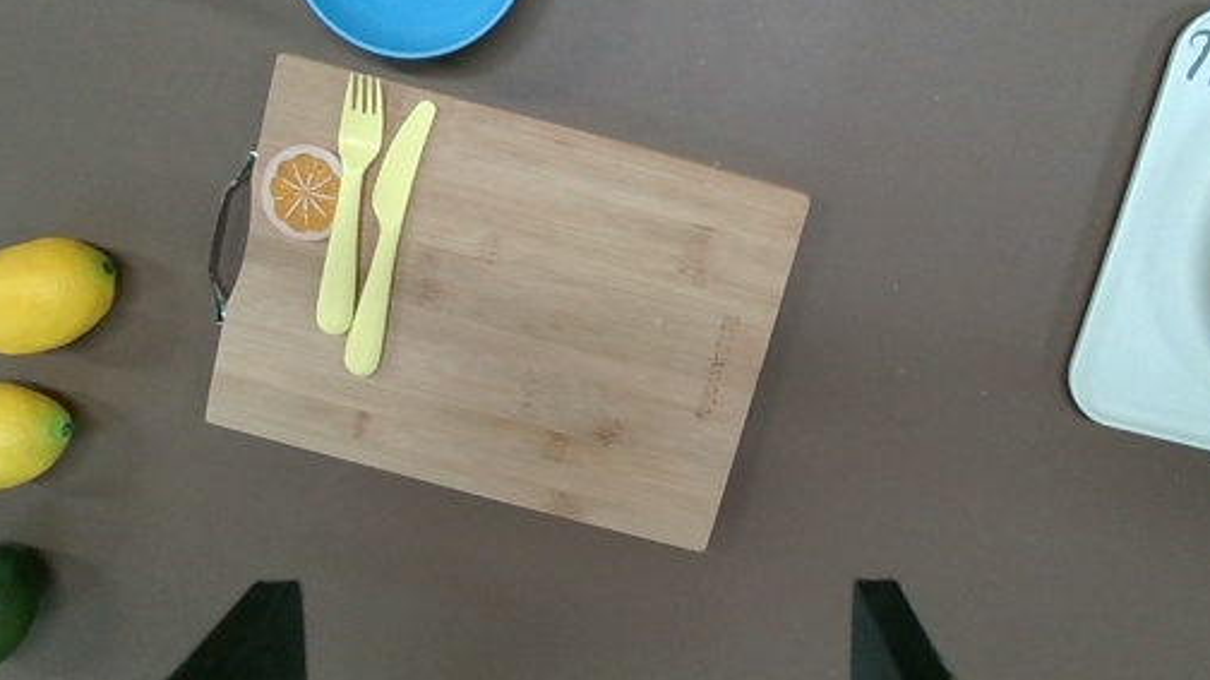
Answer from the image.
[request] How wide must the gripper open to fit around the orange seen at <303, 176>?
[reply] For the orange seen at <303, 176>, the width is 44 mm.
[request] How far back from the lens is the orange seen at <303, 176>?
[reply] In this image, the depth of the orange seen at <303, 176> is roughly 557 mm.
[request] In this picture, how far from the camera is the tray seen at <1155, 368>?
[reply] Measured from the camera, the tray seen at <1155, 368> is 580 mm away.
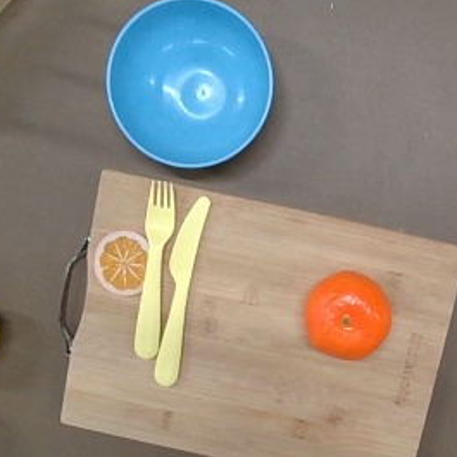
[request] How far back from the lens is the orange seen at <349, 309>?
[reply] In this image, the depth of the orange seen at <349, 309> is roughly 543 mm.
